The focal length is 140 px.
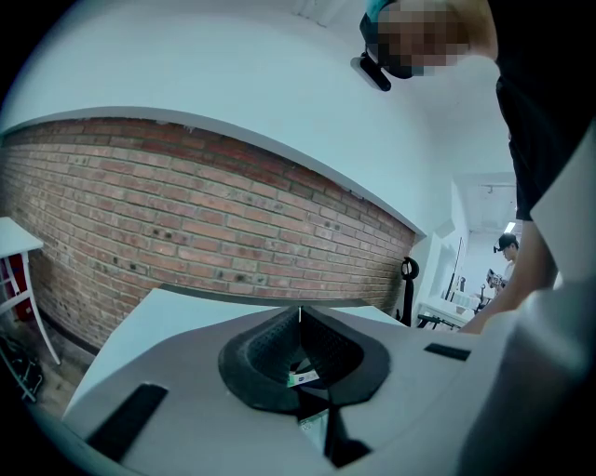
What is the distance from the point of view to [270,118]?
43.8 cm

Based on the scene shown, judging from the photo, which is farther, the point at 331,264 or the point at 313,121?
the point at 331,264

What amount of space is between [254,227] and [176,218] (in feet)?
1.10

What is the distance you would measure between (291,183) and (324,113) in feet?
1.24

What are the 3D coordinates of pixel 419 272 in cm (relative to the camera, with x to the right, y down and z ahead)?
(117.1, 34.6, 110.5)

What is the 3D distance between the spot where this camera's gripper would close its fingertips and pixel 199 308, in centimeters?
51.6

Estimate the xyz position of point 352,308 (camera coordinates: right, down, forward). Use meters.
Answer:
(0.325, 0.433, 0.776)

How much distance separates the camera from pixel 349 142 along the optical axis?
602 mm

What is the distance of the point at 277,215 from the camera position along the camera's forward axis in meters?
0.64

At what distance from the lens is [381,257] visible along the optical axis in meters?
1.01

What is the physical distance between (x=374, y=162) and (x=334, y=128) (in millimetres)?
305

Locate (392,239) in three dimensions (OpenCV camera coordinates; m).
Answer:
(0.781, 0.016, 1.054)

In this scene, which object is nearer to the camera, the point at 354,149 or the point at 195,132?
the point at 195,132

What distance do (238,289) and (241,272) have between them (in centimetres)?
8.4

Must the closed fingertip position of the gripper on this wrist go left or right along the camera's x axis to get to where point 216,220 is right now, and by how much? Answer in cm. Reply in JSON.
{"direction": "left", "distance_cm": 35.3}

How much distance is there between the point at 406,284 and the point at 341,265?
0.59 m

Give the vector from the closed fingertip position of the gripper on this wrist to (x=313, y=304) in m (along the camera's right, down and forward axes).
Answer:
(0.071, 0.320, 0.627)

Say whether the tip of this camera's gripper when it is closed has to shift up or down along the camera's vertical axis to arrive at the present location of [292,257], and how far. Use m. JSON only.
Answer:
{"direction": "down", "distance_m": 0.050}

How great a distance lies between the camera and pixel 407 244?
1184 millimetres

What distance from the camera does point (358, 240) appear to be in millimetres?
878

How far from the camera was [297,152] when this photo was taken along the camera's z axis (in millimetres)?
520

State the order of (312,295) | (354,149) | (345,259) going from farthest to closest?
(345,259), (312,295), (354,149)

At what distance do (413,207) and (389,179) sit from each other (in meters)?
0.41

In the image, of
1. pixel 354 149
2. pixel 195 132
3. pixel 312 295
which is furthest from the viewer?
pixel 312 295

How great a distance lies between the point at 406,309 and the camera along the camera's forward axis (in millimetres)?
812

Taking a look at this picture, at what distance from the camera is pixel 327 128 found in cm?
54.2

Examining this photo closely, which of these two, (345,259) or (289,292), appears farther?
(345,259)
